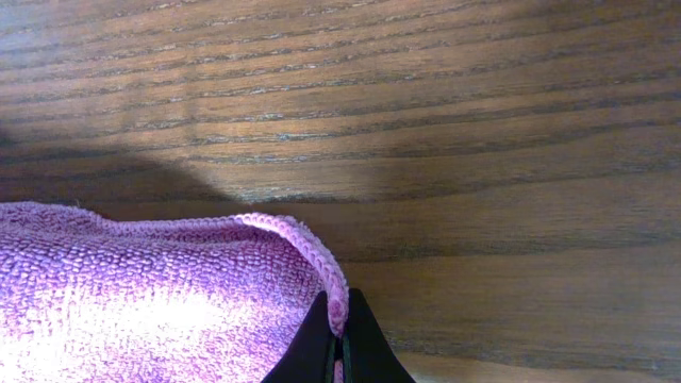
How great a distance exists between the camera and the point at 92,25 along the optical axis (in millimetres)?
115

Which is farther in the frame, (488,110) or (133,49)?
(133,49)

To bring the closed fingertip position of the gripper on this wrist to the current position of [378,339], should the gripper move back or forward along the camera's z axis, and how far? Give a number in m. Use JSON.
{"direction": "back", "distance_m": 0.027}

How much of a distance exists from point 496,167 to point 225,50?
0.283 feet

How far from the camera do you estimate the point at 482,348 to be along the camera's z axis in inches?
3.61

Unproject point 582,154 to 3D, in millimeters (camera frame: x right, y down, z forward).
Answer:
(62, -9, 87)

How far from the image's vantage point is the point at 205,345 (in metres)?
0.101

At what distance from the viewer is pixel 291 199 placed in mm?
102

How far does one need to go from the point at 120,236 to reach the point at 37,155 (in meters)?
0.051

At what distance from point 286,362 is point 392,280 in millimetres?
42

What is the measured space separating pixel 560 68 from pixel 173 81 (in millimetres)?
111

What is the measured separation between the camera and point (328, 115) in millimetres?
100

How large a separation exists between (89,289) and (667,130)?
0.154 metres

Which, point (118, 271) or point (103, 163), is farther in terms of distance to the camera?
point (103, 163)

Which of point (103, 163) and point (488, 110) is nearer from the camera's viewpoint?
point (488, 110)

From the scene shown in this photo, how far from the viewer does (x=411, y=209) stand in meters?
0.095

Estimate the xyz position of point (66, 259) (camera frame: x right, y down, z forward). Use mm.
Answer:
(-74, 19, 93)

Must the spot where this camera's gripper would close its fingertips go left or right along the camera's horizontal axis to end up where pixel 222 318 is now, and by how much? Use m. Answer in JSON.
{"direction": "left", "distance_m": 0.032}

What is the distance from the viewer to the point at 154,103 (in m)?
0.111

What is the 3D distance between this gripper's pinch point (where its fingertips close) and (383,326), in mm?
14

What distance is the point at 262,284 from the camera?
0.095 metres

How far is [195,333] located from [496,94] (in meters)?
0.107

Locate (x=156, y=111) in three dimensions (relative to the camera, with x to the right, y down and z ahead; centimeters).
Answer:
(-5.8, -2.5, 11.1)

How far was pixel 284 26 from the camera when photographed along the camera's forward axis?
0.334 ft

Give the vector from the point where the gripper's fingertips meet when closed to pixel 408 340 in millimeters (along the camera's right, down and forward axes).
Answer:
(20, 7, 1)
